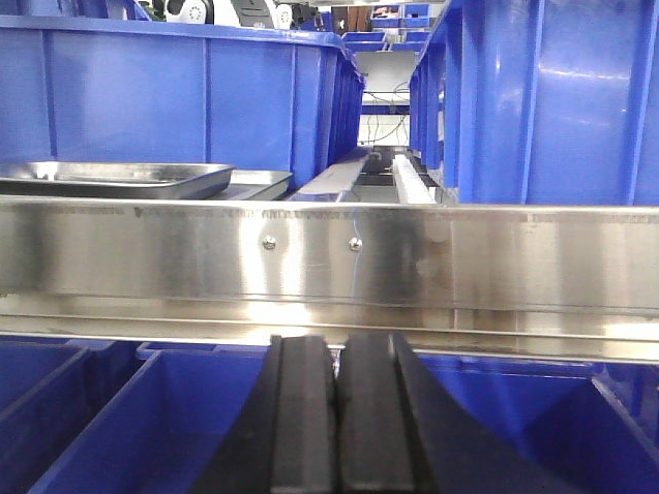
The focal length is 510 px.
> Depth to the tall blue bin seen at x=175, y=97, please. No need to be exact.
0.58 m
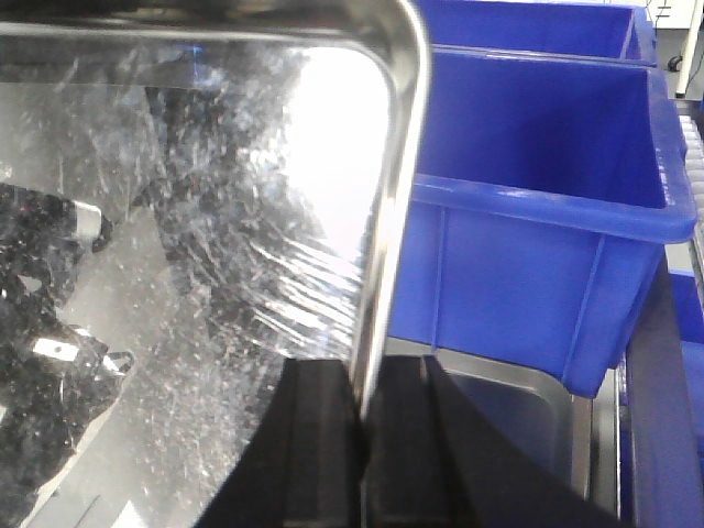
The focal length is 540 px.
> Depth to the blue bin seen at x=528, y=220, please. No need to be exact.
0.35 m
